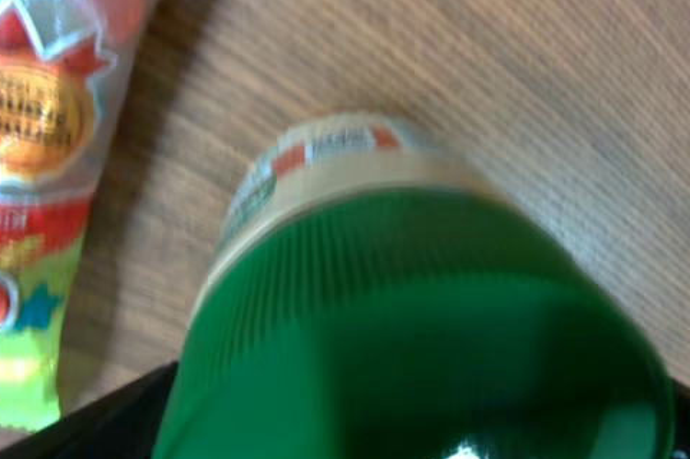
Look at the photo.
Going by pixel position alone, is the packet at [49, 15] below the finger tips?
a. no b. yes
a
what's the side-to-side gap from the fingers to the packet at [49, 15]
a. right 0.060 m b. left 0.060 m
b
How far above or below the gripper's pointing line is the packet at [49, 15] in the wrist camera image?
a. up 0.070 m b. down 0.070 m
a
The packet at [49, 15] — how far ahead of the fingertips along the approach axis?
0.012 m
